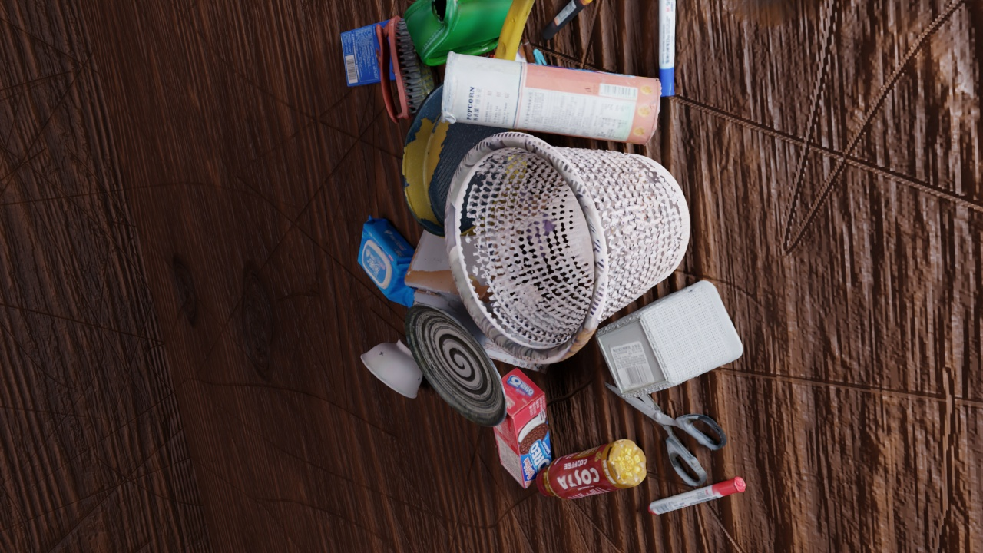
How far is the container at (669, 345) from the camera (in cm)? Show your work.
Edges: (608, 369), (728, 315)
Actual size parallel to the image plane ≈ 13.7 cm
Apparent size = √((728 - 608)² + (369 - 315)²) = 132 px
Focal length ≈ 700 px
Distance = focal length × actual size / apparent size = 700 × 13.7 / 132 = 72.7 cm
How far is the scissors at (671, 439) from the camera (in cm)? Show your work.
Edges: (609, 384), (693, 486)
Actual size parallel to the image plane ≈ 15.5 cm
Apparent size = √((693 - 609)² + (486 - 384)²) = 132 px
Distance = focal length × actual size / apparent size = 700 × 15.5 / 132 = 82.2 cm
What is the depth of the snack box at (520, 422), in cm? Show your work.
Edges: (514, 368), (527, 487)
Actual size parallel to the image plane ≈ 16.1 cm
Apparent size = √((527 - 514)² + (487 - 368)²) = 120 px
Distance = focal length × actual size / apparent size = 700 × 16.1 / 120 = 93.9 cm
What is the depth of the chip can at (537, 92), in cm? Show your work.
Edges: (441, 85), (658, 113)
Actual size parallel to the image plane ≈ 22.2 cm
Apparent size = √((658 - 441)² + (113 - 85)²) = 219 px
Distance = focal length × actual size / apparent size = 700 × 22.2 / 219 = 71.0 cm
